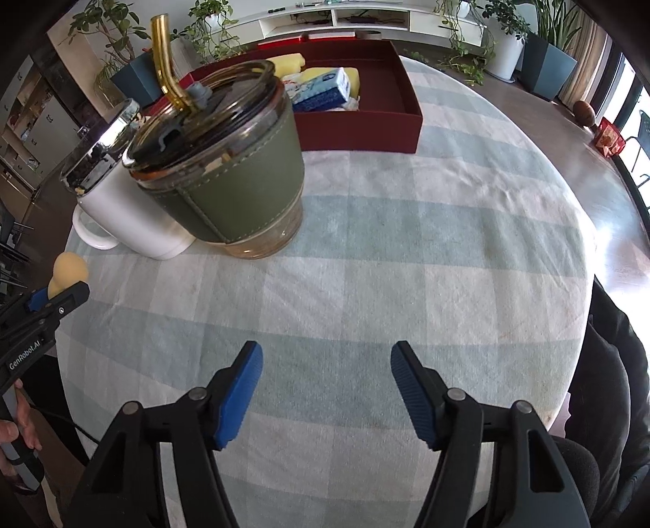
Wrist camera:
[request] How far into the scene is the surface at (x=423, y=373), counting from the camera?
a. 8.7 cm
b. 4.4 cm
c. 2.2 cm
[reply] a
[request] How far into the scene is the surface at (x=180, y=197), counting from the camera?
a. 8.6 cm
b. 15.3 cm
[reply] a
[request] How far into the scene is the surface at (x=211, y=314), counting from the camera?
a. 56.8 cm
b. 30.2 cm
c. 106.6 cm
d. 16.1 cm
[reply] d
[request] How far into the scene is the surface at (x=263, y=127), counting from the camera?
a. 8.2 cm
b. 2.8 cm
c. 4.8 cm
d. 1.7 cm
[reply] a
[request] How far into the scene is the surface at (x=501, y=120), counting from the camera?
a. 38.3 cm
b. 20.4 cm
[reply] b
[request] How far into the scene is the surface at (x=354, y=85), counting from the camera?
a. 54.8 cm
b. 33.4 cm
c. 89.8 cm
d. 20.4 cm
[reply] d
